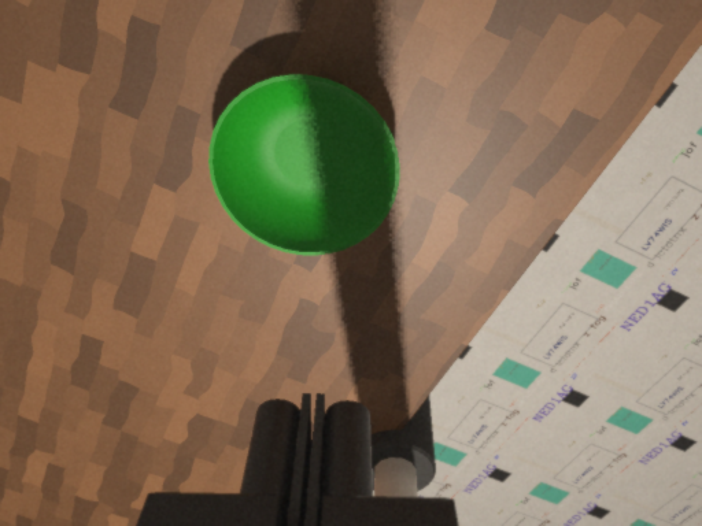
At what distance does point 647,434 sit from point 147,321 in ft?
5.379

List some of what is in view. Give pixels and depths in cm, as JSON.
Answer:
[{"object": "bowl", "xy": [303, 165], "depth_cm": 43.7}]

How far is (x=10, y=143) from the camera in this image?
0.447m

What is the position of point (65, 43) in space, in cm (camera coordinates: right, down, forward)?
(-21.1, -16.2, 40.3)

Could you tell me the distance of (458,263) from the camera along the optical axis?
48.2 centimetres

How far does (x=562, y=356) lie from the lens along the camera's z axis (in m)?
1.519

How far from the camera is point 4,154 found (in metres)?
0.452

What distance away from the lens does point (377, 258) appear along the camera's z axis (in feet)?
1.587

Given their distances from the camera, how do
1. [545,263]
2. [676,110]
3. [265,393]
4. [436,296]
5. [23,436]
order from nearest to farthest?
1. [436,296]
2. [265,393]
3. [23,436]
4. [676,110]
5. [545,263]

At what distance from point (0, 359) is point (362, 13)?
50.7 centimetres

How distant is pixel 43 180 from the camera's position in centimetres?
46.3

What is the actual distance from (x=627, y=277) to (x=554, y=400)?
44.8cm

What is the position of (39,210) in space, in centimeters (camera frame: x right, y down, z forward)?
(-27.3, -4.6, 47.8)

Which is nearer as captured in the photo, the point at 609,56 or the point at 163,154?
the point at 609,56

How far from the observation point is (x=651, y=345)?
4.858ft

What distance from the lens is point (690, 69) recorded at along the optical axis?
3.638 feet

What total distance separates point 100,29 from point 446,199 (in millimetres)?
290

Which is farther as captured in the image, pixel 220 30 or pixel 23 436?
pixel 23 436
